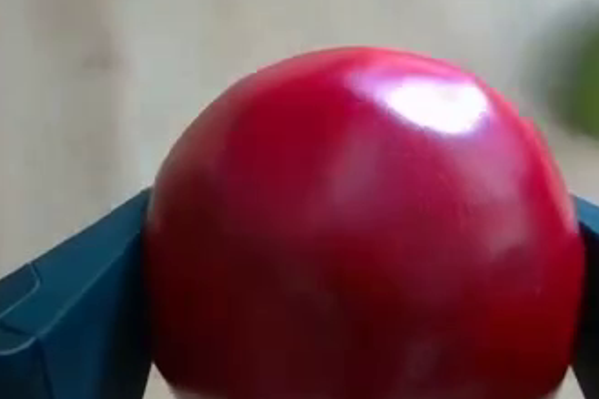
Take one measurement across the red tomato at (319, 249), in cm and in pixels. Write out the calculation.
Actual size ≈ 5.8 cm
Opposite edges: (146, 249), (581, 249)
Size in pixels = 581 - 146 = 435 px
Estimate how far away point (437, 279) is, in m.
0.066
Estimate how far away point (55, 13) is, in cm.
20.9
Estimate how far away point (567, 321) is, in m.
0.076
